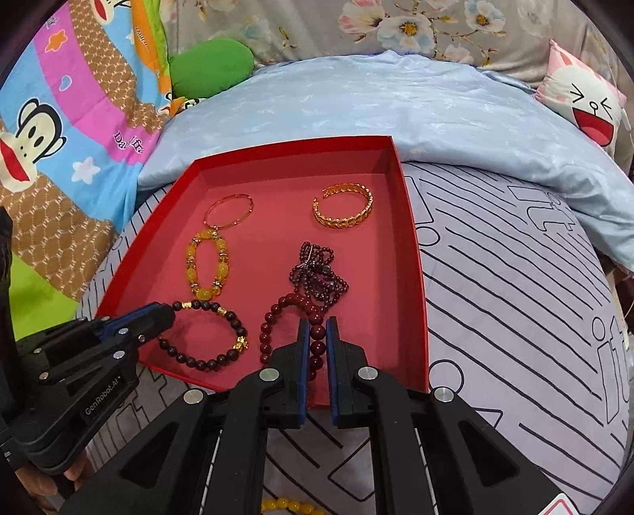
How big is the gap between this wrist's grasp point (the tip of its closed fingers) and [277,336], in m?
0.04

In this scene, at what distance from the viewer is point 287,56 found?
718 millimetres

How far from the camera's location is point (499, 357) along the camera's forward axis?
0.12m

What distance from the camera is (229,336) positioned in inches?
6.58

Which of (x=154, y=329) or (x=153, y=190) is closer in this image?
(x=154, y=329)

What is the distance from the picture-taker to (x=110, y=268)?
0.810 feet

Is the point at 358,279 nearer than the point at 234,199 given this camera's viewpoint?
Yes

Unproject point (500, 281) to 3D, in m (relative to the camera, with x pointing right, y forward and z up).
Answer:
(0.145, 0.156, -0.011)

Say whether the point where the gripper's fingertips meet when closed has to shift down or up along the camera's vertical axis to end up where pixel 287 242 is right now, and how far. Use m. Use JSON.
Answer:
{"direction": "up", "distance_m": 0.058}

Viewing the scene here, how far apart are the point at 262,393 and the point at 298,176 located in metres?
0.25

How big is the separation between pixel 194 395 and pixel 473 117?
46.2cm

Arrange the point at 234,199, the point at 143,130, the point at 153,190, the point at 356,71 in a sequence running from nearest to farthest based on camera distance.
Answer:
the point at 234,199
the point at 153,190
the point at 143,130
the point at 356,71

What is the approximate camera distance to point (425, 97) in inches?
13.61

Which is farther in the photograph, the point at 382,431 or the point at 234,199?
the point at 234,199

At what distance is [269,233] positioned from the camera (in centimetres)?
22.6

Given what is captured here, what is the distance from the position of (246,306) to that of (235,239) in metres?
0.08

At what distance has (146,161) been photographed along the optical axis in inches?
14.08

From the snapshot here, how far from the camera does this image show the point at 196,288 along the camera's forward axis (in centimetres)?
19.5

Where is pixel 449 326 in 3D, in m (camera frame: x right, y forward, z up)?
(0.089, 0.146, -0.040)

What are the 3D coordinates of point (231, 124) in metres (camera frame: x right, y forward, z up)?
(-0.153, 0.361, 0.249)

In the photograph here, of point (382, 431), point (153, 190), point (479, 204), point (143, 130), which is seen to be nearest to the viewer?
point (382, 431)

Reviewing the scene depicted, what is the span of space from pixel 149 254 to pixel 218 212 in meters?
0.09

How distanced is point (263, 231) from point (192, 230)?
9.3cm

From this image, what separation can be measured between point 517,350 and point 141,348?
30.2 cm

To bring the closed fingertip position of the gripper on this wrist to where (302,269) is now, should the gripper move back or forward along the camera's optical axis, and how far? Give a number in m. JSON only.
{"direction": "forward", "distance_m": 0.047}

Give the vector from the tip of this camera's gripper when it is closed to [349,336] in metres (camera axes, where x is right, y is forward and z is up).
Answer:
(0.019, 0.025, -0.009)

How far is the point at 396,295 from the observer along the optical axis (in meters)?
0.17
